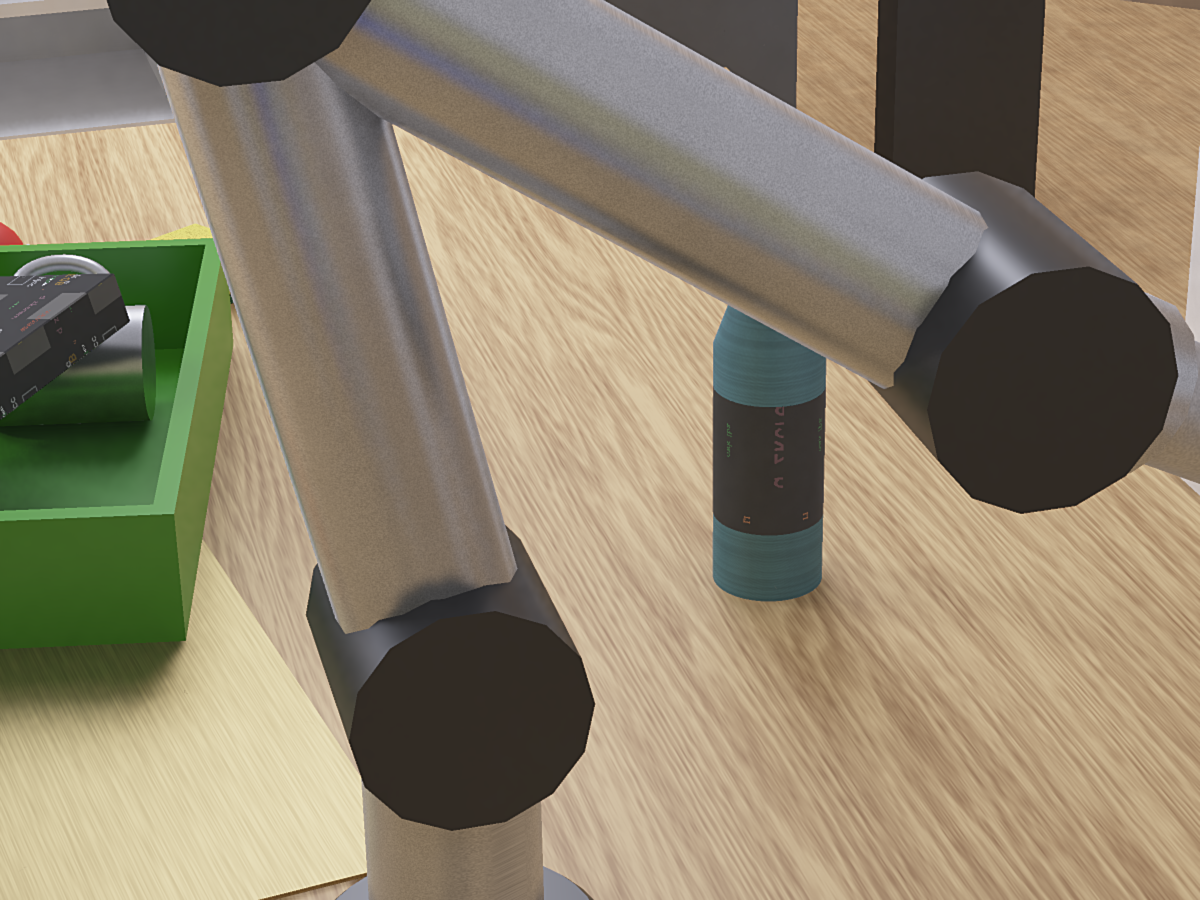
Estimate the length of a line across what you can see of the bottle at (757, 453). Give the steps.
Physical span ≈ 5.9 cm
Opposite edges: (713, 453), (824, 453)
Span in pixels = 824 - 713 = 111 px
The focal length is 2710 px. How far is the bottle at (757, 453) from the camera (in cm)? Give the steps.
Distance from the camera = focal length · physical span / span in pixels = 2710 · 5.9 / 111 = 144.0 cm
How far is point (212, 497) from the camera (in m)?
1.58
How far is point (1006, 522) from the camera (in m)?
1.54
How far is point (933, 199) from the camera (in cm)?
97.3
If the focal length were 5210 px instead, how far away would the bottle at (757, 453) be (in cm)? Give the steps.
Distance from the camera = focal length · physical span / span in pixels = 5210 · 5.9 / 111 = 276.9 cm
